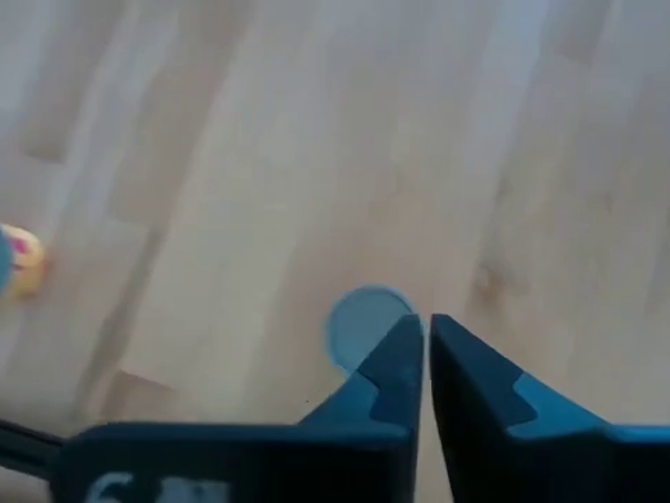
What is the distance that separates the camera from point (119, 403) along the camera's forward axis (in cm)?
35.1

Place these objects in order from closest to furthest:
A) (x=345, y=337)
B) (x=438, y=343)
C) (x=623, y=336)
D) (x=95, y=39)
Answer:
1. (x=438, y=343)
2. (x=345, y=337)
3. (x=623, y=336)
4. (x=95, y=39)

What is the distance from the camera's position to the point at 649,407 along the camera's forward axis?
1.086 ft

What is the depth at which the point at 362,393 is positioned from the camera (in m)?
0.067

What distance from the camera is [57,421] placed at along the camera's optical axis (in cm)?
35.2

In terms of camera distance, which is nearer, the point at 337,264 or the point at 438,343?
the point at 438,343

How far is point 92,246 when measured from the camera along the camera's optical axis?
36.3 centimetres

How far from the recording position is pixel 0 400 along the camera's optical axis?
1.165ft

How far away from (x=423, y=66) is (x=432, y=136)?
59 mm

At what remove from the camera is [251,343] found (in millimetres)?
350

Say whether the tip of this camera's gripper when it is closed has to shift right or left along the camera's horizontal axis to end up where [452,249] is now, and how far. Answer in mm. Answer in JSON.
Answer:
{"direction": "right", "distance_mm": 72}

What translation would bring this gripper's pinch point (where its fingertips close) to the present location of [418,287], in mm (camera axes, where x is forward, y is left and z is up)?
(240, -44, -7)

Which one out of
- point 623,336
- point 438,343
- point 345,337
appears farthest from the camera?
point 623,336

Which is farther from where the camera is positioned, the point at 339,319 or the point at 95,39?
the point at 95,39

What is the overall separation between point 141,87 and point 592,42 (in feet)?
1.218

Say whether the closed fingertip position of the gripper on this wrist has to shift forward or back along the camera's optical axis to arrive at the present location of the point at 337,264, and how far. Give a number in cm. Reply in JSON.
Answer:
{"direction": "forward", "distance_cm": 24.5}

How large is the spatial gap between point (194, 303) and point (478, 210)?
0.232 metres

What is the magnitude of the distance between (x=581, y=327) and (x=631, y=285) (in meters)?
0.054

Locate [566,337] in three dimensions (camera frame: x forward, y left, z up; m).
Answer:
(0.339, -0.182, -0.068)

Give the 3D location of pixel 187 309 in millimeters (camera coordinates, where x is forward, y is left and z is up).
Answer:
(355, 111, -44)

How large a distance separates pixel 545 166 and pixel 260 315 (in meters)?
0.255

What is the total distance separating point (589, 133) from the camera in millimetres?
352

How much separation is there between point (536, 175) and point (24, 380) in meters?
0.423

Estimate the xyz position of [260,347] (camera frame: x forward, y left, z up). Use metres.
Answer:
(0.350, 0.056, -0.073)

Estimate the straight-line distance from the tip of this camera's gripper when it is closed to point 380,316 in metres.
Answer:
0.188

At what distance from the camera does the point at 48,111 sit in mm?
375

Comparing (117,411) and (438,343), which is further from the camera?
(117,411)
